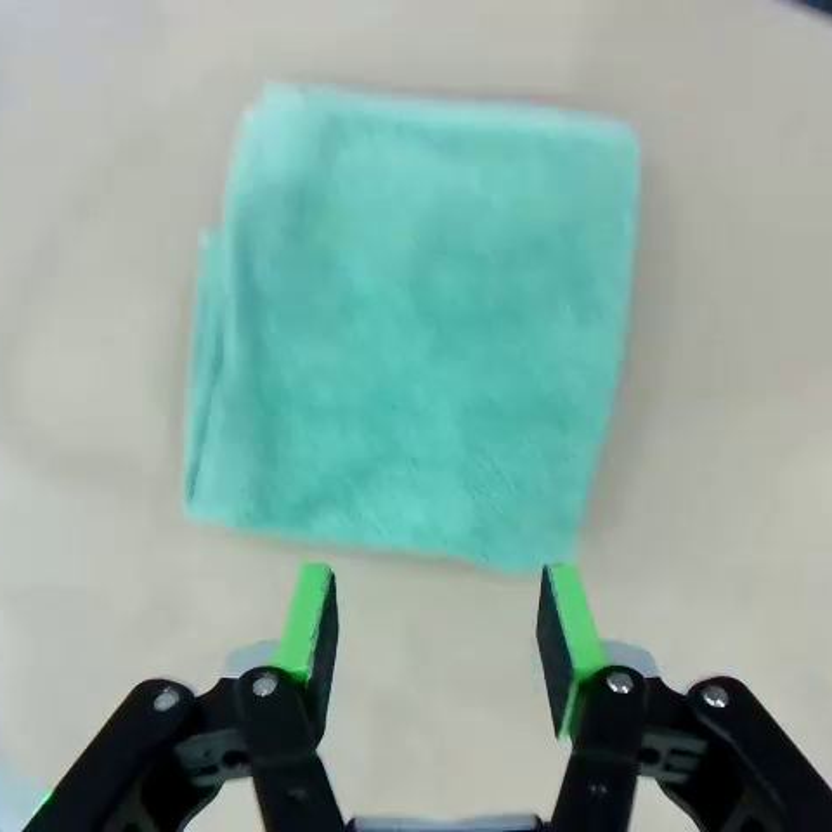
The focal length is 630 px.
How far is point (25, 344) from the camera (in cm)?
28.7
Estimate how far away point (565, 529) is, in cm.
27.1
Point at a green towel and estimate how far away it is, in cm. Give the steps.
Location: (413, 290)
Opposite edges: (382, 547), (437, 103)
Size in pixels = sqrt((437 - 382)**2 + (547 - 103)**2) = 447 px
True size ~ 19.0 cm
Depth = focal length * true size / size in pixels = 630 * 19.0 / 447 = 26.8 cm
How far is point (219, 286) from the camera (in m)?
0.255
